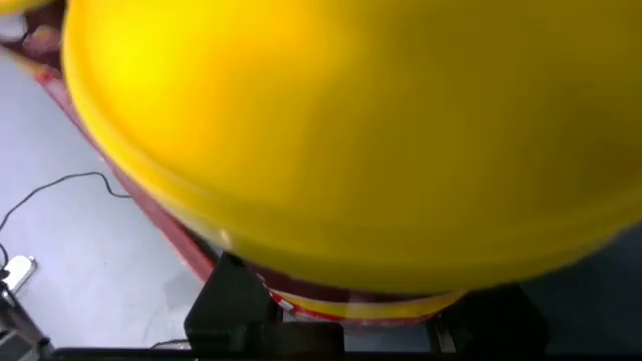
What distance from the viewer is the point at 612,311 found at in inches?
9.93

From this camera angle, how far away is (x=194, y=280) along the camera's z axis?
0.31 m

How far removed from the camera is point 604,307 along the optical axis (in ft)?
0.83

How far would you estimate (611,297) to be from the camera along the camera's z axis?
256mm

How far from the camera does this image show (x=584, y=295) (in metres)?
0.26

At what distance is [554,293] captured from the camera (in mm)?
262

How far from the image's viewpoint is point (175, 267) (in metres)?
0.32
